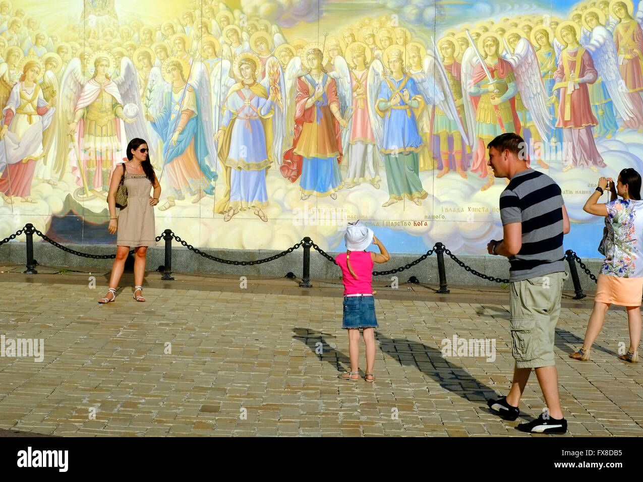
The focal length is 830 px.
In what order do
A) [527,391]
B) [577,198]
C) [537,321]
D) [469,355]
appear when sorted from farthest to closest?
[577,198] → [469,355] → [527,391] → [537,321]

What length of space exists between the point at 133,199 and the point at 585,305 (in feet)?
18.6

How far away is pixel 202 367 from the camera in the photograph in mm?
6713

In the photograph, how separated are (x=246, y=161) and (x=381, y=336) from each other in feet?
18.2

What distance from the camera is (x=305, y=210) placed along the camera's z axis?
12851 mm

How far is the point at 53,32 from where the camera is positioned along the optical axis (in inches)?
527

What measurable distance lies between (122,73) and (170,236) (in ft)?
10.5

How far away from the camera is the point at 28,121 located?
527 inches

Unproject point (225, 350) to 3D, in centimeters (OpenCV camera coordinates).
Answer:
(-86, 98, 735)

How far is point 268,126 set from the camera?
42.4ft

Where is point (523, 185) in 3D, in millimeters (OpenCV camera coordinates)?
(1234, -341, 5061)

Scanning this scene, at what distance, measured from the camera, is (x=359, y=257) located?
633 cm

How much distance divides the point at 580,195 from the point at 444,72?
2.78m

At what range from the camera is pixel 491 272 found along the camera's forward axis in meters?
12.1

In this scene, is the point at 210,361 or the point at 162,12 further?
the point at 162,12

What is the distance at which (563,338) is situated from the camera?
27.2 ft

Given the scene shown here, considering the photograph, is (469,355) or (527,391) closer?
(527,391)

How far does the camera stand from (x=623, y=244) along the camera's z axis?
7.13 metres

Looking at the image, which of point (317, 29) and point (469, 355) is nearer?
point (469, 355)

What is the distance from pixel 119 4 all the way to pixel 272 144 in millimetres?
3382

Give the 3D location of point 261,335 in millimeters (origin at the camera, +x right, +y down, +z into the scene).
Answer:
(-579, 920, 8046)

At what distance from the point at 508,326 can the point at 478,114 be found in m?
4.79

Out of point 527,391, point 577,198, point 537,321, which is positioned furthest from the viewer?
point 577,198
